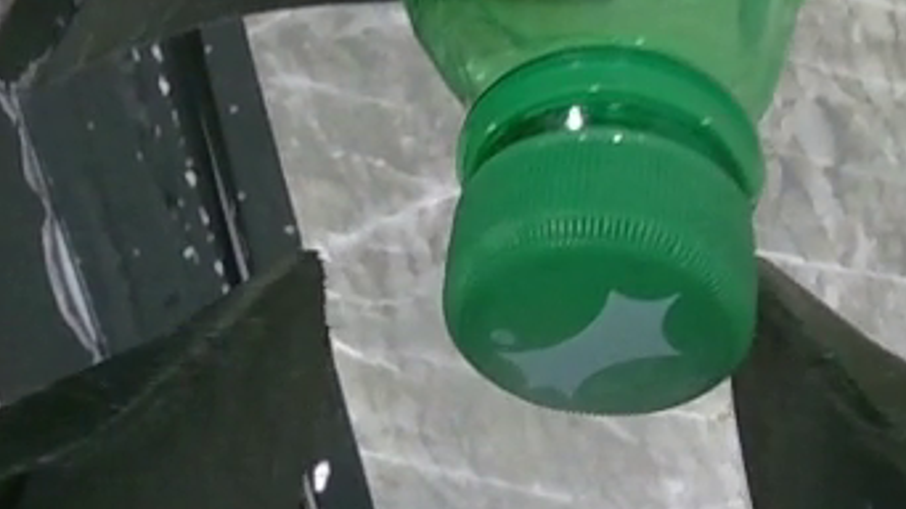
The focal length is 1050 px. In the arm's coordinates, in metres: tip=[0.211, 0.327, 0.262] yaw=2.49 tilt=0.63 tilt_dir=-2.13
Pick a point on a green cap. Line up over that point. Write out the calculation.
Green cap: pixel (607, 295)
Going straight down, the gripper lands at: (599, 34)
Gap right in the image ~ 0.013 m
Gap up in the image ~ 0.019 m, ignoring height (the point only appears below the landing spot because of the viewpoint)
Image right, in the arm's axes = (cos(yaw), sin(yaw)) = (cos(2.49), sin(2.49)) = (-0.795, 0.606)
Image up, in the arm's axes = (-sin(yaw), cos(yaw)) = (-0.606, -0.795)
Move = gap right * image right + gap up * image up = 0.013 * (-0.795, 0.606) + 0.019 * (-0.606, -0.795) = (-0.022, -0.007) m
Target = tip + move = (0.211, 0.327) + (-0.022, -0.007) = (0.189, 0.320) m
Length of the move = sqrt((-0.022)**2 + (-0.007)**2) = 0.023 m
Lined up before the move (within 0.02 m)? 0.023 >= 0.02, so no
